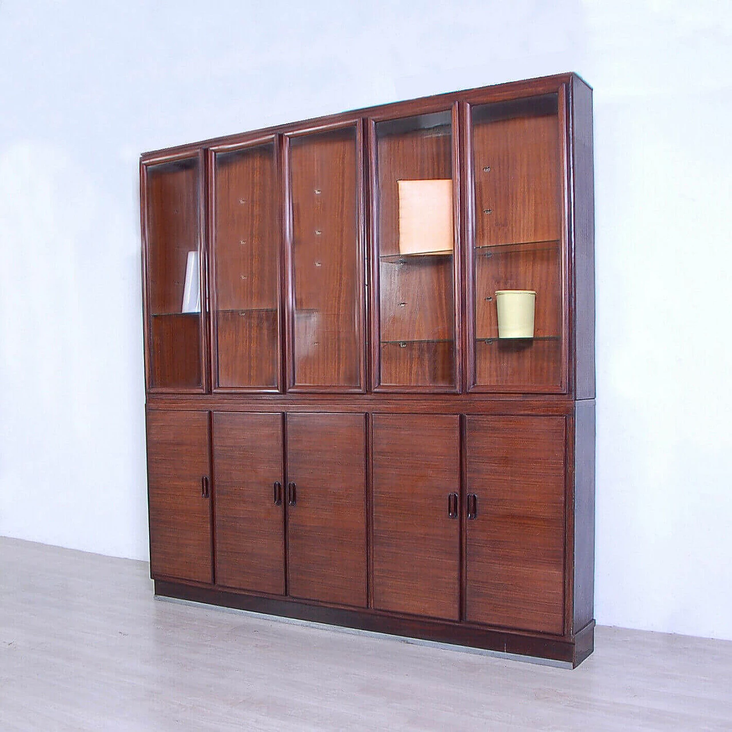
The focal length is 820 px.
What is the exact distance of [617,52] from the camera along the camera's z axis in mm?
3148

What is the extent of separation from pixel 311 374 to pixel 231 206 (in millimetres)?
832

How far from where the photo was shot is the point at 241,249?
3.55 metres

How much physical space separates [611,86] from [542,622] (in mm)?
2007

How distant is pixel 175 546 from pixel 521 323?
6.04 feet

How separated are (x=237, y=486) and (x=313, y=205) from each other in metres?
1.22

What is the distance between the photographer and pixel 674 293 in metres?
3.07

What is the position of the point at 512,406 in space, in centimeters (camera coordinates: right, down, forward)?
(51, 14, 290)

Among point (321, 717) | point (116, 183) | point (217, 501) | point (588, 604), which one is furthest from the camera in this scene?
point (116, 183)

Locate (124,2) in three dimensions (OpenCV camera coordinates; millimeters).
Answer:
(-1313, -1983, 4492)

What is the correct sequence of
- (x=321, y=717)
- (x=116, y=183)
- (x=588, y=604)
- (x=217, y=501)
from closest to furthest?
(x=321, y=717), (x=588, y=604), (x=217, y=501), (x=116, y=183)

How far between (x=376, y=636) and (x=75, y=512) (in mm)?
2382

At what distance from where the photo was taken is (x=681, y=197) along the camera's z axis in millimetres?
3053

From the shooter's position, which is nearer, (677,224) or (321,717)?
(321,717)

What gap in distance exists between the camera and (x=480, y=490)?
9.67 feet

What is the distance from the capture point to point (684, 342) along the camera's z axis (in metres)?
3.06

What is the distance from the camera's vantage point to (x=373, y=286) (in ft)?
10.5

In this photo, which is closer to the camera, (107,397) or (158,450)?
(158,450)

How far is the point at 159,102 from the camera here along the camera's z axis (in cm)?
440

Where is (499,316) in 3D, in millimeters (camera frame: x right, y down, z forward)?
(491, -182, 3031)

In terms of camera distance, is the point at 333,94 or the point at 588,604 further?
the point at 333,94

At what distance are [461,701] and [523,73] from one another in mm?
2377

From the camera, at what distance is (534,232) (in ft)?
9.75
